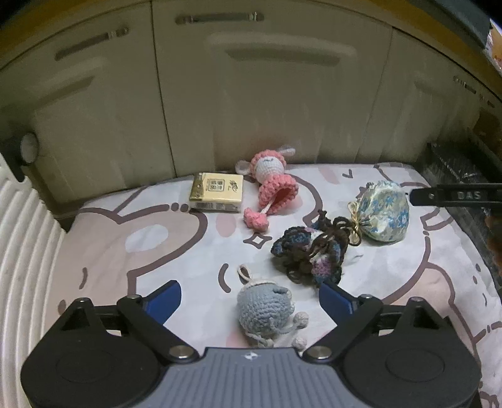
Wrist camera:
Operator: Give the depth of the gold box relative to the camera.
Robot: 31.0 cm.
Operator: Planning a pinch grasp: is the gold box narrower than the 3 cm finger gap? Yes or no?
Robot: No.
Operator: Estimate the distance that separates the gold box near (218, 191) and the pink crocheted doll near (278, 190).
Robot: 7.8 cm.
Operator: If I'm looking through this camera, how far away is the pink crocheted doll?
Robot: 29.2 cm.
